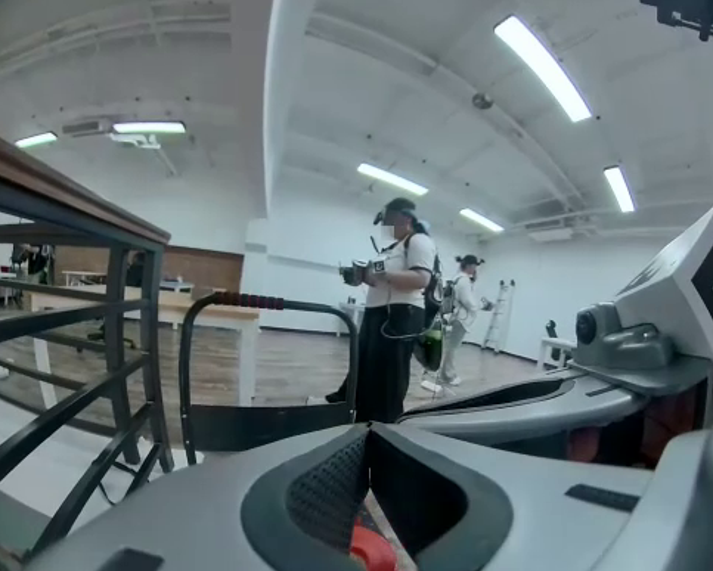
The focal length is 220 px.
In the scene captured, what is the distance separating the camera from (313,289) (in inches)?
174.26

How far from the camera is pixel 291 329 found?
4.29 metres

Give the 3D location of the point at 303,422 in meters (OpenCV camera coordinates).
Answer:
(-0.159, 0.397, 0.572)

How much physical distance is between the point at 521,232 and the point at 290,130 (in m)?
5.18

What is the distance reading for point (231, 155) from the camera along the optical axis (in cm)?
353.6

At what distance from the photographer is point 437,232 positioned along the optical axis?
17.517 ft

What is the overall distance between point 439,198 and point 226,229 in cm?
423.5

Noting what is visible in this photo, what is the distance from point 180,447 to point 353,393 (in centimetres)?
100.8

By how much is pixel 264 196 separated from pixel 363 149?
5.846ft

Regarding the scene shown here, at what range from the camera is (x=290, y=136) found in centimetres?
315.2

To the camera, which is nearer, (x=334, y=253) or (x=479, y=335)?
(x=334, y=253)

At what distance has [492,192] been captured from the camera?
158.48 inches

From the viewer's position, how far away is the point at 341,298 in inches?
183.08

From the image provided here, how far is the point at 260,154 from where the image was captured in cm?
196.7

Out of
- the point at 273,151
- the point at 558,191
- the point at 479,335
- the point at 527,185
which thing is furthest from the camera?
the point at 479,335

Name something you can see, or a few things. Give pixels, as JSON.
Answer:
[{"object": "red handle", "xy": [374, 567]}]

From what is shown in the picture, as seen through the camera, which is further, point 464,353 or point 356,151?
point 464,353

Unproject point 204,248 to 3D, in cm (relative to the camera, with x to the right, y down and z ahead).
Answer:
(-278.4, -73.4, 371.4)
